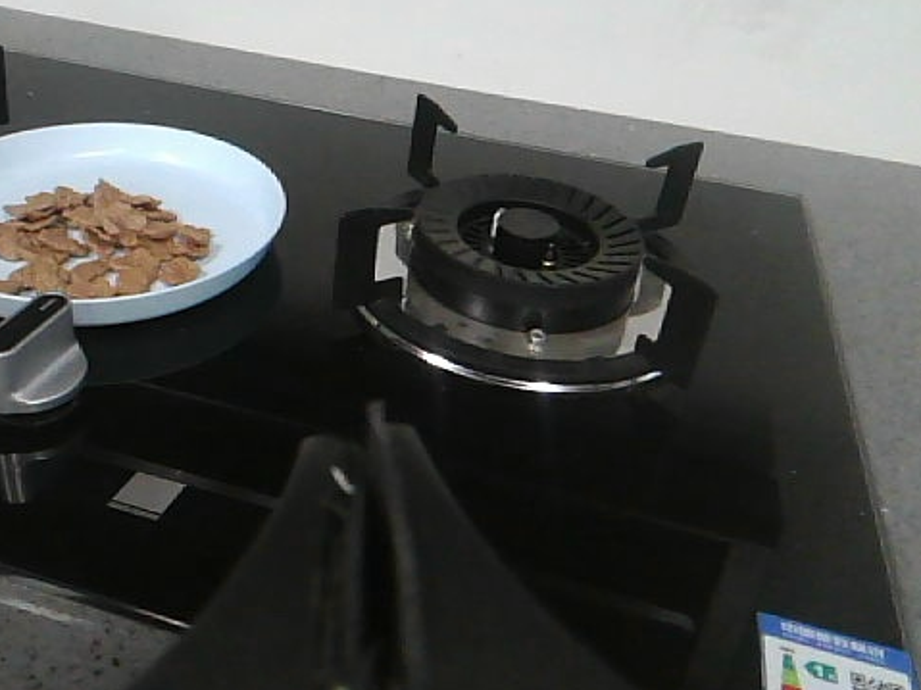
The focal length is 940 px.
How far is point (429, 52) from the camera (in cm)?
72.9
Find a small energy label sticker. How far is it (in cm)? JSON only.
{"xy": [835, 671], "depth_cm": 28.9}
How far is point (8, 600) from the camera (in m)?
0.296
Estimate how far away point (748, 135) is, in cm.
68.7
